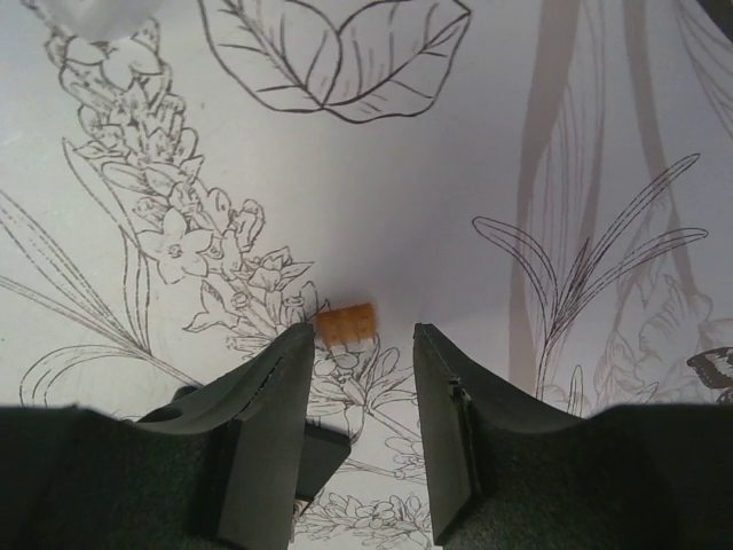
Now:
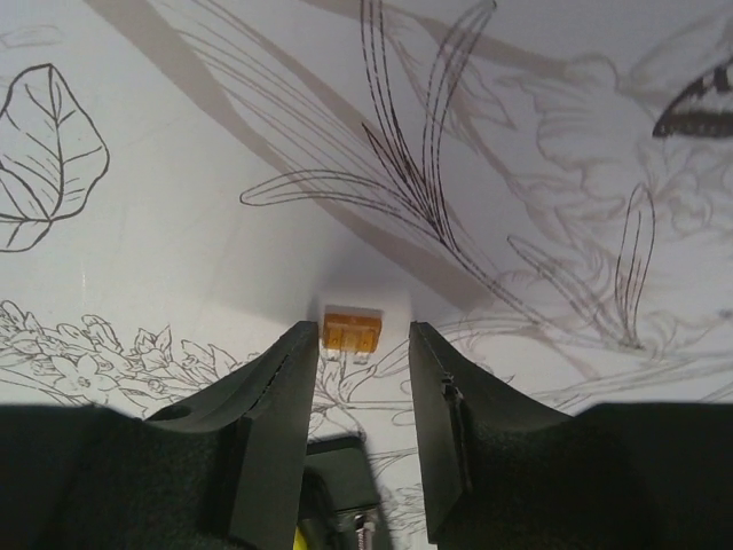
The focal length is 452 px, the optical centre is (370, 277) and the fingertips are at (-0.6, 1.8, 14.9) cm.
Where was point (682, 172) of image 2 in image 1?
[677, 389]
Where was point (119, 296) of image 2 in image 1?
[302, 211]
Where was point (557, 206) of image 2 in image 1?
[615, 365]
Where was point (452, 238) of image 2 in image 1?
[553, 344]
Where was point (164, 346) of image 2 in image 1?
[288, 275]
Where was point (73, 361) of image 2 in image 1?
[189, 227]
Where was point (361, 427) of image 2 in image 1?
[360, 432]
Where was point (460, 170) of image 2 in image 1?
[599, 309]
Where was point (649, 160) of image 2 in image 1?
[673, 372]
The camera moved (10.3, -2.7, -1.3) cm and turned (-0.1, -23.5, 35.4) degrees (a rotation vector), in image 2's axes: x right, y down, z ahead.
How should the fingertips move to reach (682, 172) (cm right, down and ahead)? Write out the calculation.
Same point in image 1: (677, 389)
Lens distortion: small
With the camera's turn undone = (677, 389) rotated by (0.1, 23.5, -35.4) degrees = (1090, 62)
Parallax in x = 1090 - 682 = 408 px
Pixels from centre = 1090 - 370 = 720 px
Depth = (focal length × move right - pixels from centre × move ahead) / parallax = (452 × 10.3 - 720 × (-1.3)) / 408 = (4655.6 - (-936)) / 408 = 5591.6 / 408 = 13.7 cm
Right of the camera = (x - centre x) × depth / focal length = (682 - 370) × 13.7 / 452 = 9.5 cm
Down from the camera = (y - centre y) × depth / focal length = (172 - 277) × 13.7 / 452 = -3.2 cm
From the fingertips = (right, down, depth) - fingertips = (9.5, -3.2, 13.7) - (-0.6, 1.8, 14.9) = (10.1, -5.0, -1.2) cm
Between the fingers? no
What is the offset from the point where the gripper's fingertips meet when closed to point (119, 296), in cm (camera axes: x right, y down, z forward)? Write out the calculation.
Same point in image 1: (302, 211)
Lens distortion: small
With the camera's turn undone = (302, 211) rotated by (0.1, 23.5, -35.4) degrees = (452, 205)
Parallax in x = 452 - 119 = 333 px
Pixels from centre = 452 - 370 = 82 px
Depth = (focal length × move right - pixels from centre × move ahead) / parallax = (452 × 10.3 - 82 × (-1.3)) / 333 = (4655.6 - (-106.6)) / 333 = 4762.2 / 333 = 14.3 cm
Right of the camera = (x - centre x) × depth / focal length = (119 - 370) × 14.3 / 452 = -7.9 cm
Down from the camera = (y - centre y) × depth / focal length = (296 - 277) × 14.3 / 452 = 0.6 cm
From the fingertips = (right, down, depth) - fingertips = (-7.9, 0.6, 14.3) - (-0.6, 1.8, 14.9) = (-7.3, -1.2, -0.6) cm
Between the fingers? no
